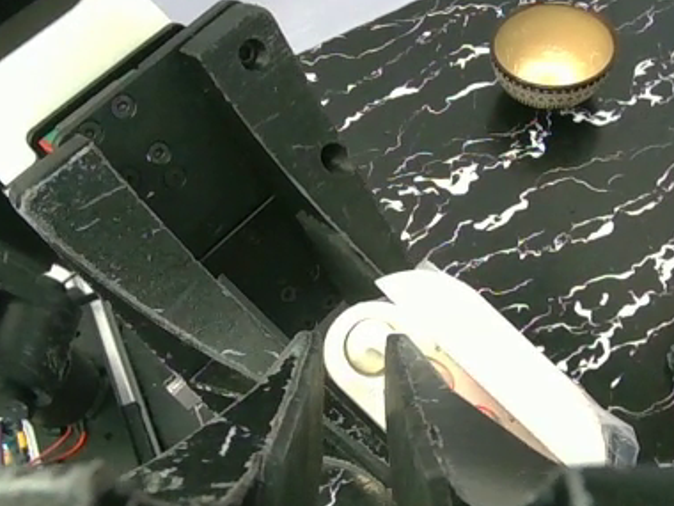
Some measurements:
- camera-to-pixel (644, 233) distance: 56.8 centimeters
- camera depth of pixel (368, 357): 16.2 centimeters
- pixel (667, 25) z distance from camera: 68.2 centimeters
